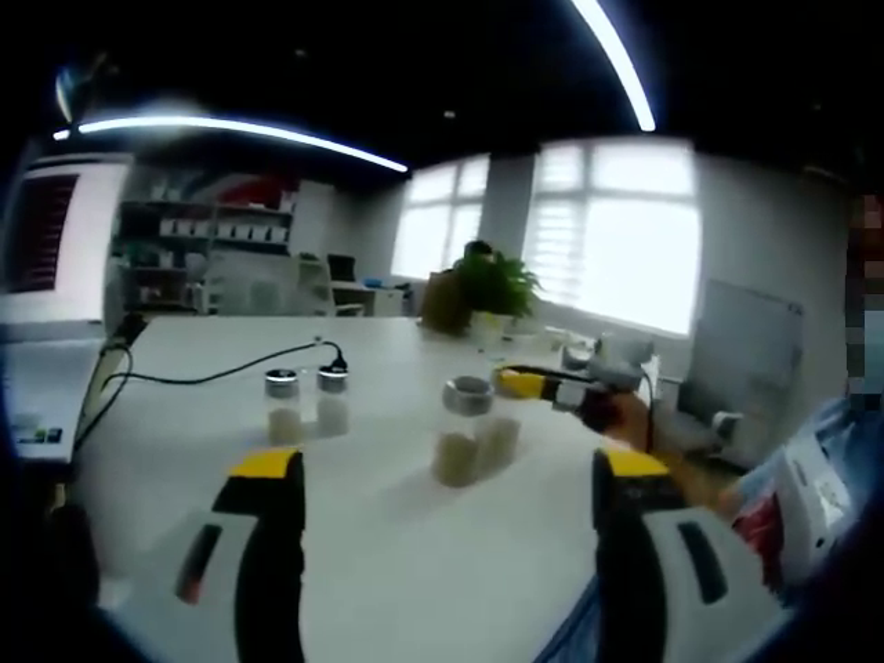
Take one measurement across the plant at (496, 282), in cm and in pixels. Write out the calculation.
Actual span ≈ 31.8 cm
Edges: (457, 276), (536, 289)
Apparent span = √((536 − 457)² + (289 − 276)²) = 80 px
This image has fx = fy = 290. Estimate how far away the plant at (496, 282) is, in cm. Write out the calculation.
Distance from the camera = focal length × actual span / apparent span = 290 × 31.8 / 80 = 115.3 cm
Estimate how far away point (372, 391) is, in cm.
53.5
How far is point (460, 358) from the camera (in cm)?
89.3
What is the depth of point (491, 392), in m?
0.295
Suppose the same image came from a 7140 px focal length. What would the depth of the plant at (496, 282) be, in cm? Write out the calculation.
Distance from the camera = focal length × actual span / apparent span = 7140 × 31.8 / 80 = 2838.2 cm
